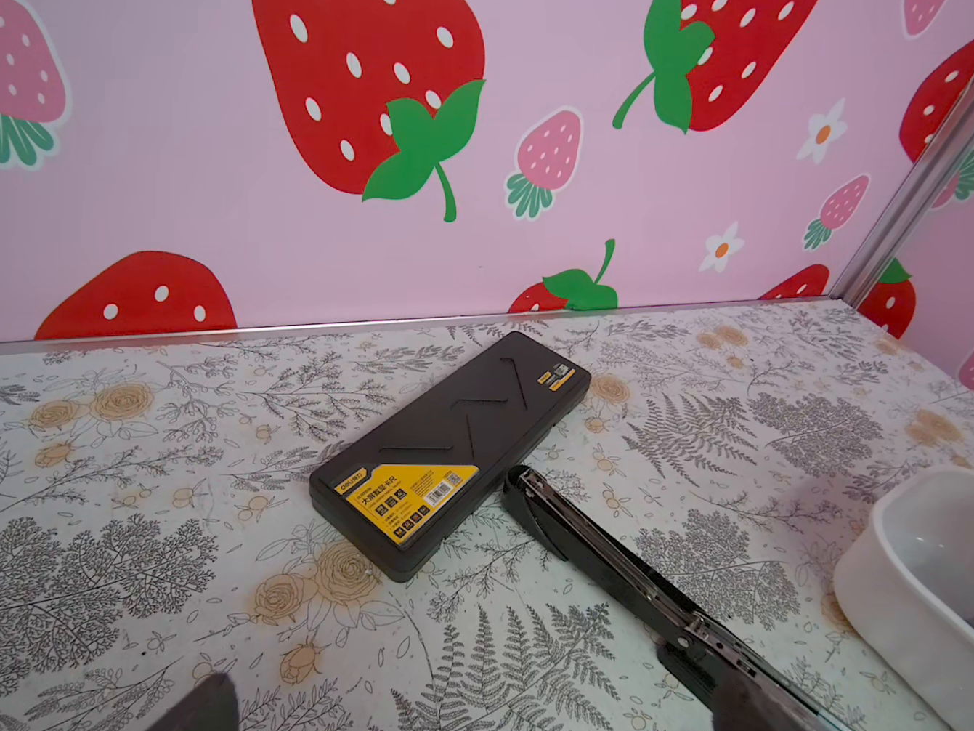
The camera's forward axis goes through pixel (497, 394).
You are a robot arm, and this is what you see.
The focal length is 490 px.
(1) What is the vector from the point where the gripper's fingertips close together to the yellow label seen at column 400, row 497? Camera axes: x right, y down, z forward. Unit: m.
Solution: (-0.050, -0.004, 0.220)
